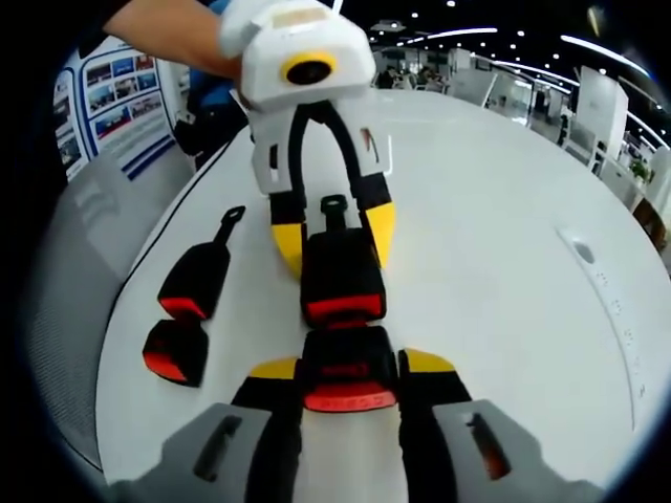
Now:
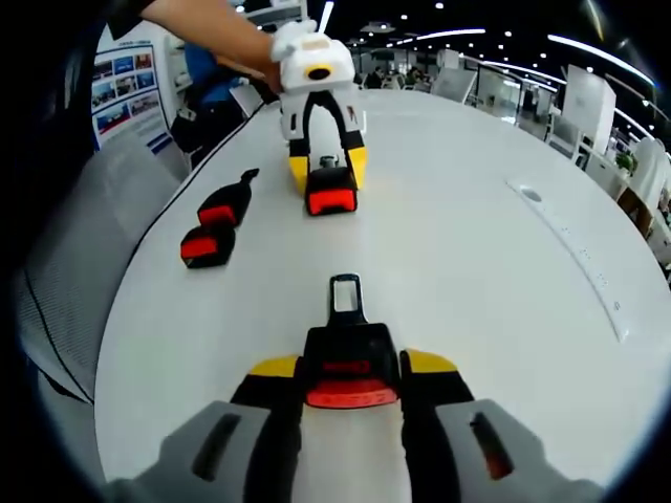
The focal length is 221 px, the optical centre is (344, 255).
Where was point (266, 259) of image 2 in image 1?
hidden
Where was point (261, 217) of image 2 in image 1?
[240, 303]
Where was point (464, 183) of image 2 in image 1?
[514, 244]
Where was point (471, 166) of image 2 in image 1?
[516, 208]
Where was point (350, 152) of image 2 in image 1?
[369, 212]
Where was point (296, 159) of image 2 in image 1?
[281, 228]
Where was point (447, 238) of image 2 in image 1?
[494, 357]
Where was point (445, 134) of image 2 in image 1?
[477, 153]
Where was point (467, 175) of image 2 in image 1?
[514, 227]
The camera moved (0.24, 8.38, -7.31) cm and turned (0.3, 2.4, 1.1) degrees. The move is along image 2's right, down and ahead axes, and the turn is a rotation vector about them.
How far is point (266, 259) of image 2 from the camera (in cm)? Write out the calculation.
In image 1: hidden, so can't triangulate
Depth ≈ 18.7 cm
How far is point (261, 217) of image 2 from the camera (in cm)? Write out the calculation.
In image 1: (240, 303)
Lens distortion: too large to triangulate
Depth ≈ 23.1 cm
